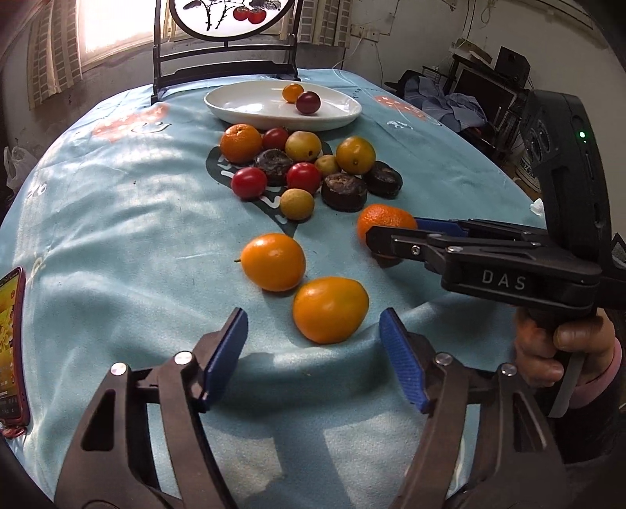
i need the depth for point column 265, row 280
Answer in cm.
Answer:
Maybe 13.5 cm.
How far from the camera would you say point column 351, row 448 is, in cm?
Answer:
I'd say 8.4 cm.
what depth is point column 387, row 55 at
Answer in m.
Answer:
Roughly 1.057 m from the viewpoint.
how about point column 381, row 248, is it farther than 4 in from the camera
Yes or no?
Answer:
Yes
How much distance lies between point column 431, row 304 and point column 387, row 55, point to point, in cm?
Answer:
Best guess: 156.8 cm.
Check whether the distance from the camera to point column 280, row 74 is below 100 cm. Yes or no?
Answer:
Yes
